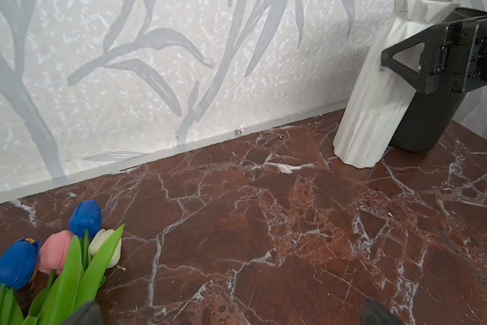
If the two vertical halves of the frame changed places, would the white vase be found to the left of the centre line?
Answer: yes
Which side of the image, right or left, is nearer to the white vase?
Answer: right
